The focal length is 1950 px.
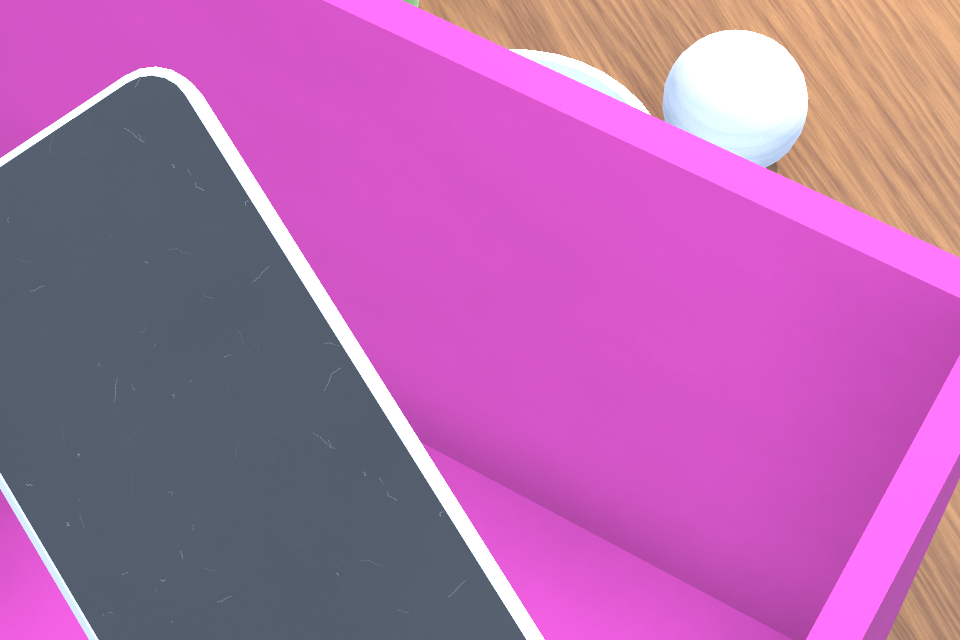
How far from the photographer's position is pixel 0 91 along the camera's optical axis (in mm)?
474

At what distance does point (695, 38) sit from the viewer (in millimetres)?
576

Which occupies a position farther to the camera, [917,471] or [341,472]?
[341,472]

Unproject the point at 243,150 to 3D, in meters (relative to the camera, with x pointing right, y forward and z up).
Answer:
(-0.052, 0.429, 0.037)

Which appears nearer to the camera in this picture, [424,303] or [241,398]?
[241,398]

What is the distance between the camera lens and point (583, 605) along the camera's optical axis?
0.48 metres

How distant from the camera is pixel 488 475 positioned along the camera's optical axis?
0.50m

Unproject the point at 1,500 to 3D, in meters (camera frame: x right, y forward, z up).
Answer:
(-0.122, 0.496, -0.046)

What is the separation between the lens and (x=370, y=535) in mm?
341

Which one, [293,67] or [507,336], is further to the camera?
[507,336]

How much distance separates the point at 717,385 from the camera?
39.7cm

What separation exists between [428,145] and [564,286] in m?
0.04

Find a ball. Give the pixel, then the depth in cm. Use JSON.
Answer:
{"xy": [738, 95], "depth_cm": 51.9}

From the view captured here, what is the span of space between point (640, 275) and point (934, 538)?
0.15 metres

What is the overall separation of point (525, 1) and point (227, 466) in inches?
10.77

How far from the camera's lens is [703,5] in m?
0.58

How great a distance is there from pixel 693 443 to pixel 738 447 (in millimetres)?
13

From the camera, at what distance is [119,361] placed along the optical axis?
1.146ft
